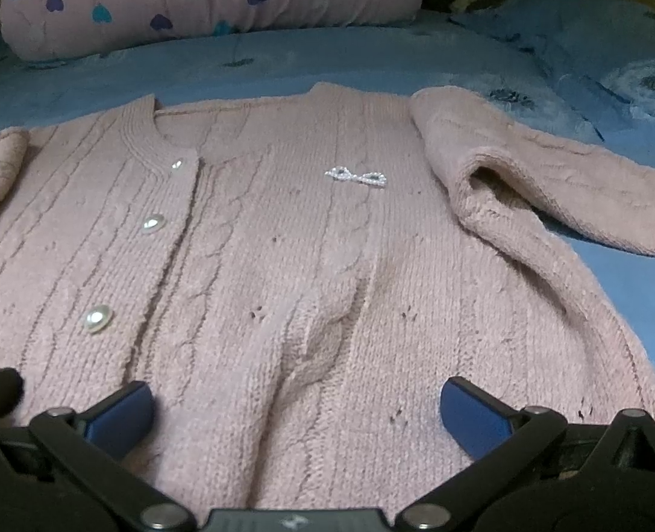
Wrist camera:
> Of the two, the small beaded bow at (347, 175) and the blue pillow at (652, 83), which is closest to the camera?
the small beaded bow
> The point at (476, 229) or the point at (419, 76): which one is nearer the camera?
the point at (476, 229)
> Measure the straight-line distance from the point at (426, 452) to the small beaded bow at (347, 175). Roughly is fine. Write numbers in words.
seventeen centimetres
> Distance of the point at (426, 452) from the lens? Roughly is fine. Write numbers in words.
thirteen centimetres
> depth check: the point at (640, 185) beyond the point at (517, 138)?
no
